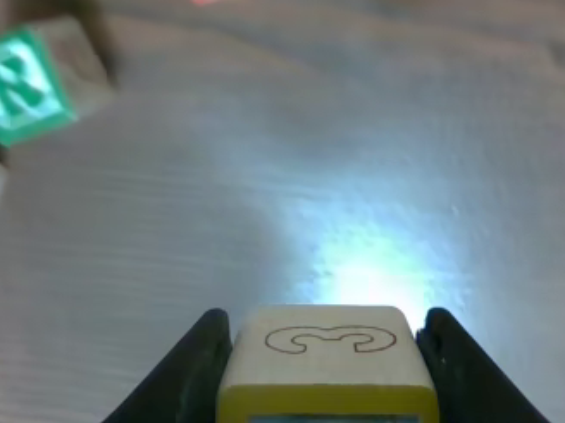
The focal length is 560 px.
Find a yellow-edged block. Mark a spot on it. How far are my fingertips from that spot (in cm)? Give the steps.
Where the fingertips would meet: at (311, 342), depth ≈ 9.5 cm
Yellow-edged block: at (326, 391), depth ≈ 6.8 cm
Forward = object depth − fingertip depth = 6.8 − 9.5 = -2.7 cm
Right of the fingertips ≈ 0.2 cm
Down from the fingertips ≈ -0.4 cm
Total distance = √(forward² + right² + down²) = √((-2.7)² + 0.2² + (-0.4)²) = 2.7 cm
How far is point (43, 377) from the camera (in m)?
0.246
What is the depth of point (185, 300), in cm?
22.7
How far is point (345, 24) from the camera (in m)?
0.188
